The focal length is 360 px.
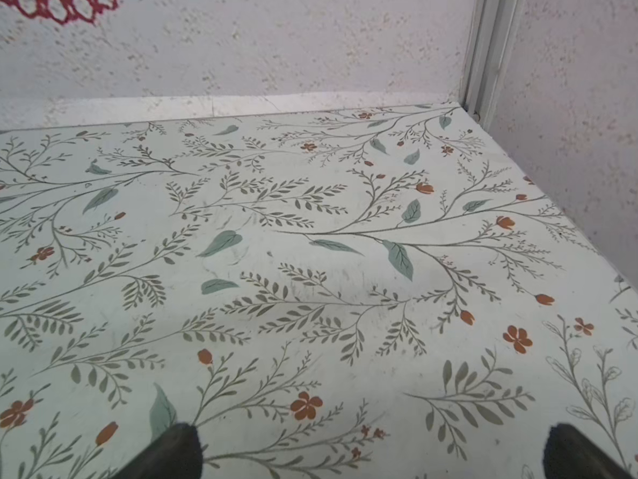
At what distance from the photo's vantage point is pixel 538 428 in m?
0.165

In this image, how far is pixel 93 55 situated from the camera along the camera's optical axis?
430 mm

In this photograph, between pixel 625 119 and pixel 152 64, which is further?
pixel 152 64

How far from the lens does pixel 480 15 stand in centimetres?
41.2

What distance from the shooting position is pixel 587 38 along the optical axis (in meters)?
0.292

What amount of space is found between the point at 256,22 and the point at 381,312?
35.0 centimetres

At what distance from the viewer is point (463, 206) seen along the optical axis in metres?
0.291

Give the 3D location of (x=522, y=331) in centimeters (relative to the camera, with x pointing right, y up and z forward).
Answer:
(12.5, -5.3, 20.3)

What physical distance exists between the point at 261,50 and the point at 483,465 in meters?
0.437

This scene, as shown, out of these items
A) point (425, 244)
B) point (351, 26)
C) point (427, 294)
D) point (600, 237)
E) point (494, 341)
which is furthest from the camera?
point (351, 26)

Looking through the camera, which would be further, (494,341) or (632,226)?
(632,226)

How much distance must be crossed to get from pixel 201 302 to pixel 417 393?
141 mm

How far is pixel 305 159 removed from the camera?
0.356 m

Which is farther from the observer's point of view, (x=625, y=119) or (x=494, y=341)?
(x=625, y=119)

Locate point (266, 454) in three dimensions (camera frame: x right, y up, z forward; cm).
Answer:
(-2.3, -9.3, 17.2)

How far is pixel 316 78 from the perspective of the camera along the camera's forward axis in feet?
1.514

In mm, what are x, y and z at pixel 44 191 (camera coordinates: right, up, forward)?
(-221, 37, 336)

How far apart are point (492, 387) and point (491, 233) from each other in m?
0.123

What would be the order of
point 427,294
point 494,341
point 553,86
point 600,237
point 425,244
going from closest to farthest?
point 494,341, point 427,294, point 425,244, point 600,237, point 553,86

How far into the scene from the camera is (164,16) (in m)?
0.412

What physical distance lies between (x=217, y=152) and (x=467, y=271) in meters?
0.260

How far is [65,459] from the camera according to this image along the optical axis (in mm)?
181

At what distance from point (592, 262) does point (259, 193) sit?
0.880 ft
